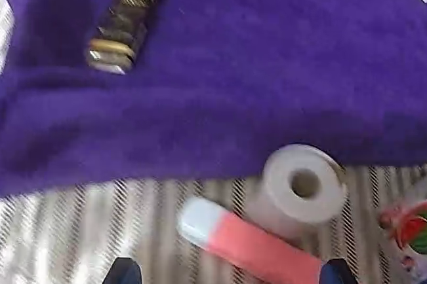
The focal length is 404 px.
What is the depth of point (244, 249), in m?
0.142
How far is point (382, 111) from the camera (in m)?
0.152
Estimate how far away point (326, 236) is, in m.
0.162
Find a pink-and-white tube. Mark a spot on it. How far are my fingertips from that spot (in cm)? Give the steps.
Where the fingertips would meet: pixel (230, 269), depth ≈ 13.1 cm
Pink-and-white tube: pixel (247, 249), depth ≈ 14.2 cm
Ahead = object depth − fingertip depth = 14.2 − 13.1 = 1.1 cm
Right of the fingertips ≈ 0.6 cm
Down from the fingertips ≈ -0.4 cm
Distance = √(ahead² + right² + down²) = √(1.1² + 0.6² + (-0.4)²) = 1.3 cm
